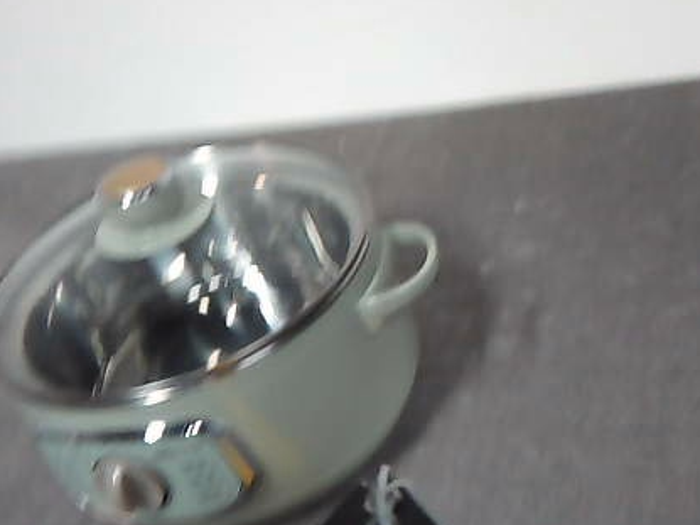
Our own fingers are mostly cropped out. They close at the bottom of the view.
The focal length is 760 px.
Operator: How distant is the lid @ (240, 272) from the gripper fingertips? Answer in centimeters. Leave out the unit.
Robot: 40.9
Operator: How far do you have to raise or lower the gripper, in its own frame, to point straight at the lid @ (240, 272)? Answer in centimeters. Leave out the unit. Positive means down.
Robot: 6.4
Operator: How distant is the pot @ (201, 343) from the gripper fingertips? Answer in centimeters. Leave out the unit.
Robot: 43.4
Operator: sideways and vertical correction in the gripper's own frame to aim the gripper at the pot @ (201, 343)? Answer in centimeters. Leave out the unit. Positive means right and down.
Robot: -13.2, 11.8
